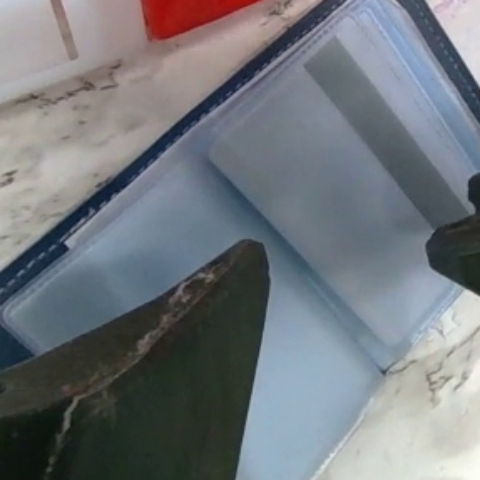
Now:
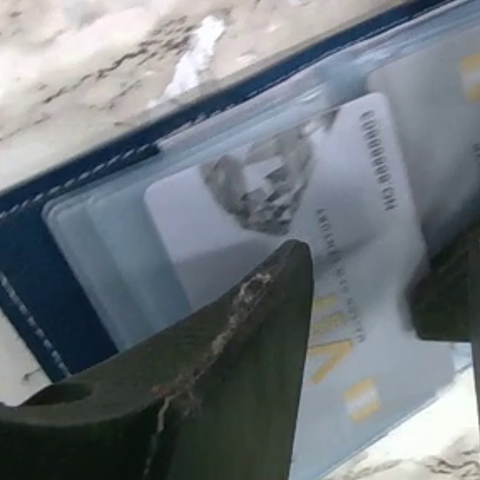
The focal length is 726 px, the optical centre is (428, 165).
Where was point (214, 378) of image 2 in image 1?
on the gripper
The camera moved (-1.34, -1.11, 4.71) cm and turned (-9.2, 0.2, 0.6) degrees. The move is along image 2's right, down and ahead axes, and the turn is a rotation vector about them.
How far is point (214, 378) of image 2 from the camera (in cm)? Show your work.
In image 1: it moves with the camera, so can't triangulate
Estimated depth ≈ 7.9 cm
